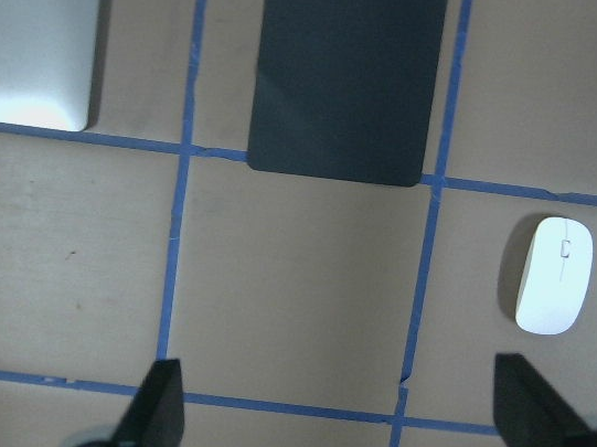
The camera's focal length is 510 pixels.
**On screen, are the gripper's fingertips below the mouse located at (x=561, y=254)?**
yes

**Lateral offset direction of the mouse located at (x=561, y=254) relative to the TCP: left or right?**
right

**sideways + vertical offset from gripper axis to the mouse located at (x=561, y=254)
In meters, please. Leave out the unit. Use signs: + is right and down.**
0.230, 0.042

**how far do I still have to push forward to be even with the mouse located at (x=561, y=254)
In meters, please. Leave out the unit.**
0.309

